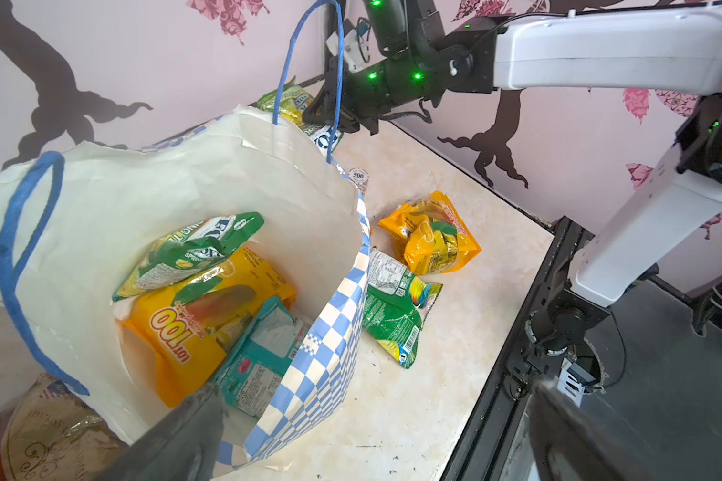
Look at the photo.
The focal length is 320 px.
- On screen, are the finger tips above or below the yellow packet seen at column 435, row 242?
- In the camera image, the finger tips are below the yellow packet seen at column 435, row 242.
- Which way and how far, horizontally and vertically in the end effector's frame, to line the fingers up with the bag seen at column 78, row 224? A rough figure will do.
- The in-plane displacement from the gripper axis to the bag seen at column 78, row 224 amounts to 27 cm to the left and 5 cm down.
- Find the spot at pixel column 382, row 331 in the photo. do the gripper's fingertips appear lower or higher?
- The gripper's fingertips are lower in the photo.
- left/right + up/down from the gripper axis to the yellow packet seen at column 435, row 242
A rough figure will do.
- It's 11 cm to the right and 18 cm down in the gripper's frame.
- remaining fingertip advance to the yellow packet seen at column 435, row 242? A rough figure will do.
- I'd say 40 cm.
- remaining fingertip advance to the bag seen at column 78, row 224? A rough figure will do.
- I'd say 20 cm.
